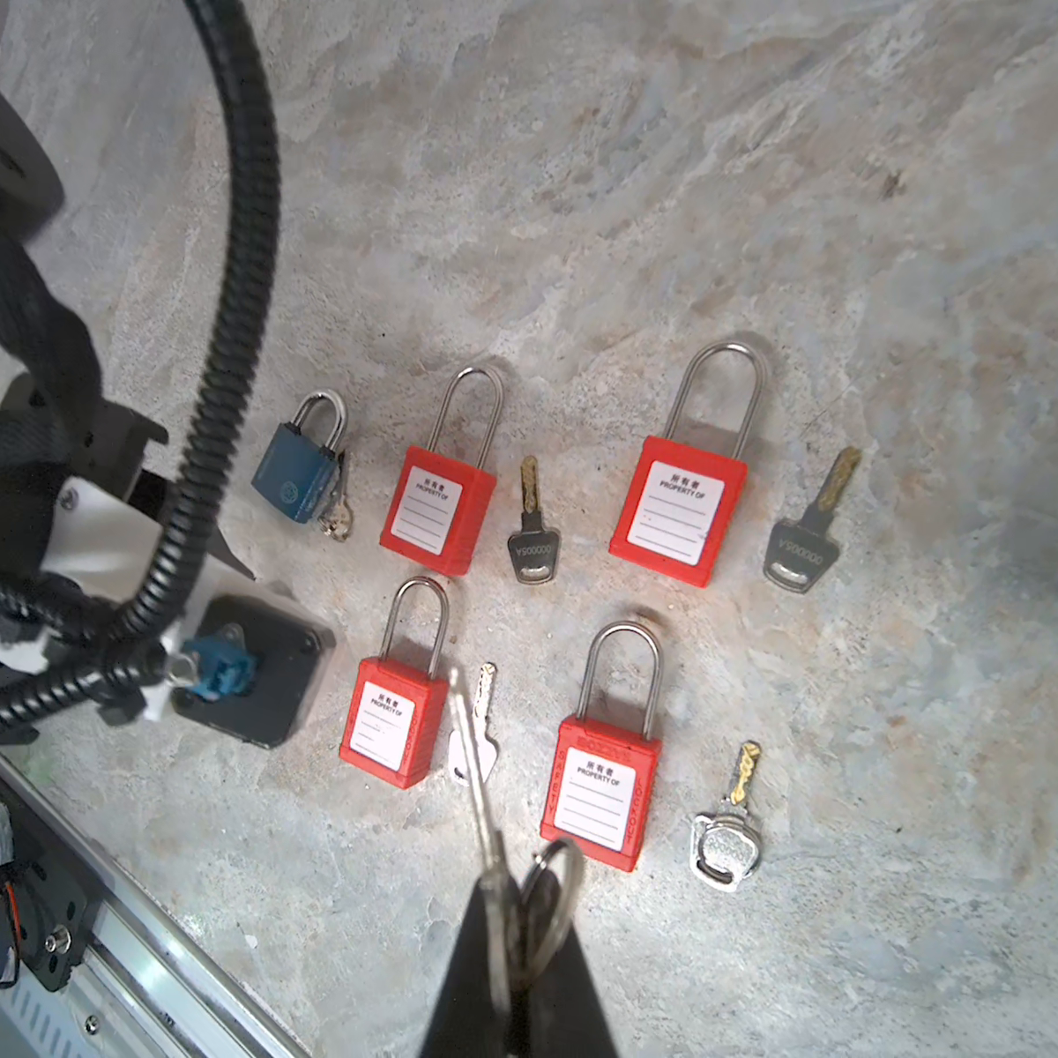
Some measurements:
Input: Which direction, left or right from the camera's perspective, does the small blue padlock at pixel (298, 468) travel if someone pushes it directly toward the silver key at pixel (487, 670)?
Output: right
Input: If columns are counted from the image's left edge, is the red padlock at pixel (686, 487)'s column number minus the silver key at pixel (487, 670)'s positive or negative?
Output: positive
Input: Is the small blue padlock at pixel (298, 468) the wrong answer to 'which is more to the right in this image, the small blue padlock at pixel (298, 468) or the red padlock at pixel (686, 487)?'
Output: yes
